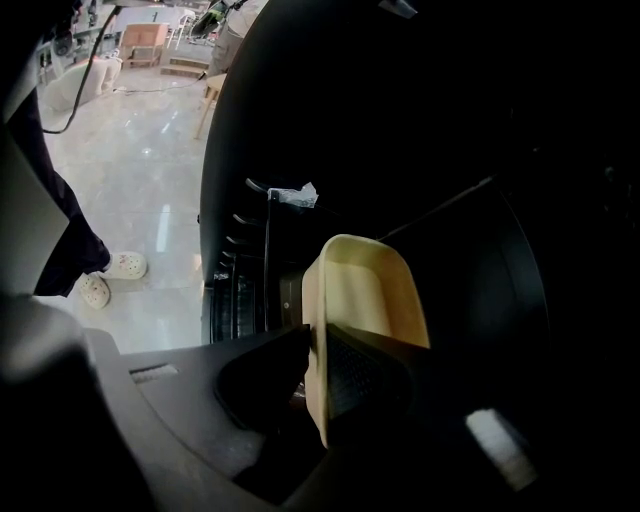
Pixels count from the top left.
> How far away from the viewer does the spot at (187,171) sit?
64.2 cm
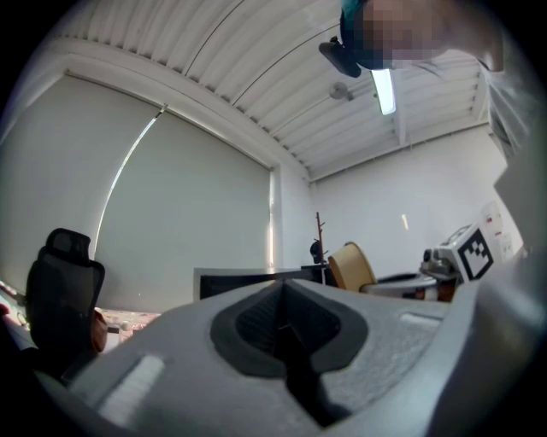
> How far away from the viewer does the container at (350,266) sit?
17.8 cm
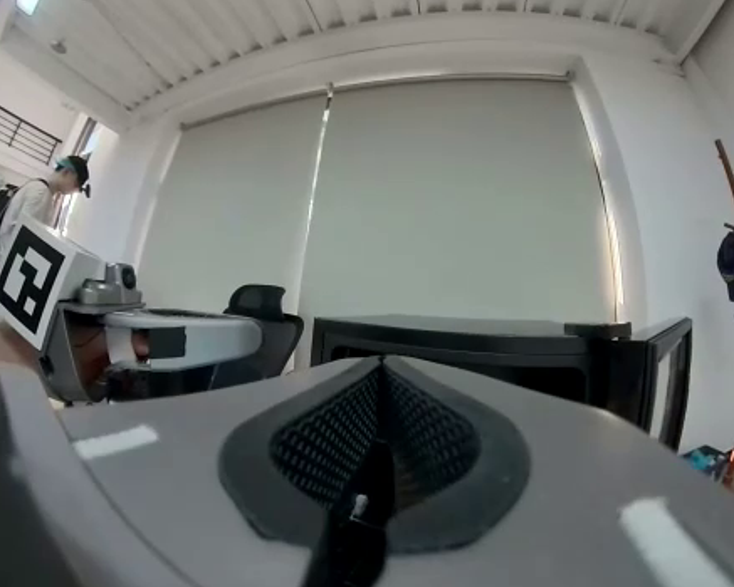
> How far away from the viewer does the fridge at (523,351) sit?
24.3 cm
